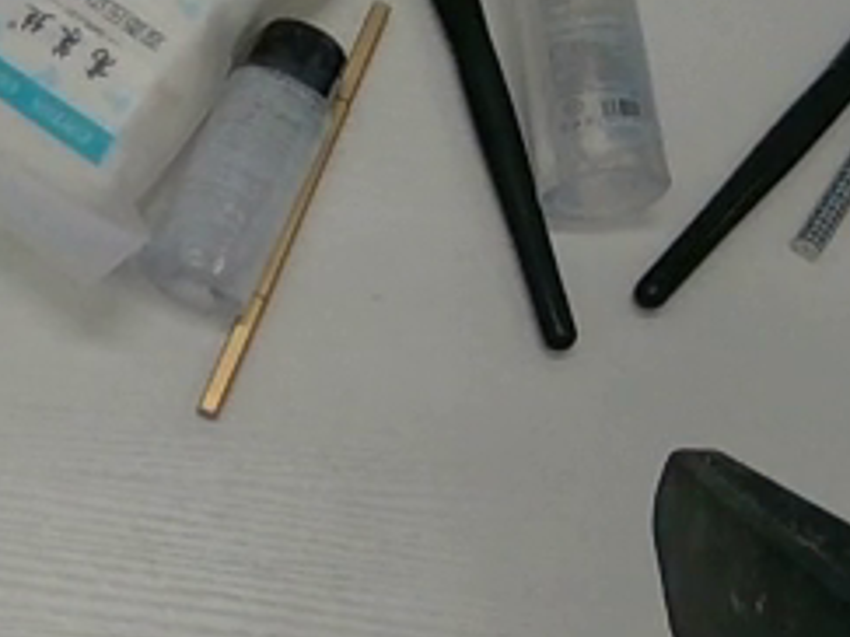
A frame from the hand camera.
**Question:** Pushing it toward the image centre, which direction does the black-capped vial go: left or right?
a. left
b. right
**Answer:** b

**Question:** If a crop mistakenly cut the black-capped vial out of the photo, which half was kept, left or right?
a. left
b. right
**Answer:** b

